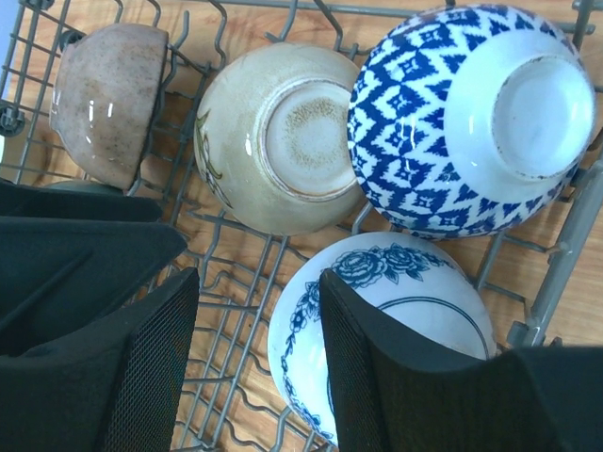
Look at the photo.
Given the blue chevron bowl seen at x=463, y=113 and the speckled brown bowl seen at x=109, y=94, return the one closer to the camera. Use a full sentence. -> The nearer to the camera, of the blue chevron bowl seen at x=463, y=113 and the speckled brown bowl seen at x=109, y=94, is the blue chevron bowl.
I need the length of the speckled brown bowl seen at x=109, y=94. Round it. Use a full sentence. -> Taking its longest dimension, the speckled brown bowl seen at x=109, y=94 measures about 0.11 meters.
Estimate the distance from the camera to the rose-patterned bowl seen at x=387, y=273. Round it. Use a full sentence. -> The z-distance from the camera to the rose-patterned bowl seen at x=387, y=273 is 0.18 meters.
